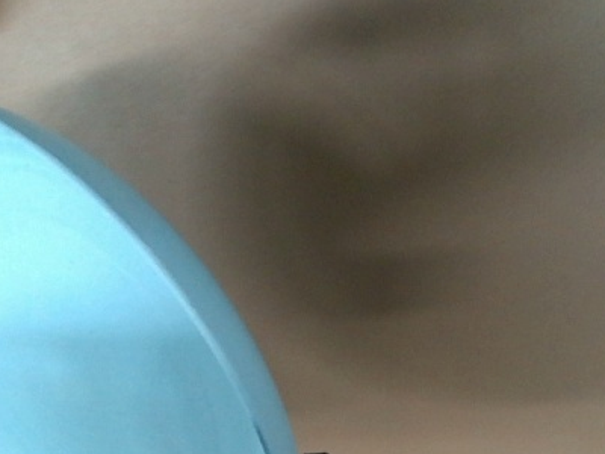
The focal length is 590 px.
1. Depth reading at the surface at x=395, y=106? (in millimetres) Return JSON.
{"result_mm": 245}
2. For this image, is the blue plate located at x=34, y=354 less than 450 millimetres away from the camera? Return JSON.
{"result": true}
3. Need depth of the surface at x=477, y=200 from the camera. (in millimetres) Return JSON.
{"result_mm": 250}
4. I'd like the distance from the camera to the surface at x=403, y=268. (in millimetres) Return JSON.
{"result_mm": 276}
5. Given the surface at x=554, y=133 and the surface at x=508, y=353, return the one farther from the camera. Return JSON.
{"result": "surface at x=508, y=353"}
6. What is the depth value of the surface at x=336, y=83? (in millimetres) Return JSON.
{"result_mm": 250}
